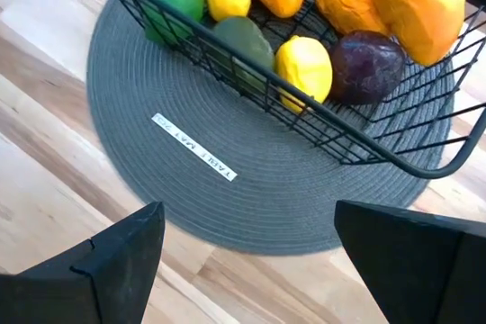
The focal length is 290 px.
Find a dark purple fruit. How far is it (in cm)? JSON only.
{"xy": [366, 66], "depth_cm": 24.0}
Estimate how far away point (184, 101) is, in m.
0.29
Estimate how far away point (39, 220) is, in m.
0.26
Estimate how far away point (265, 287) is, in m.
0.26
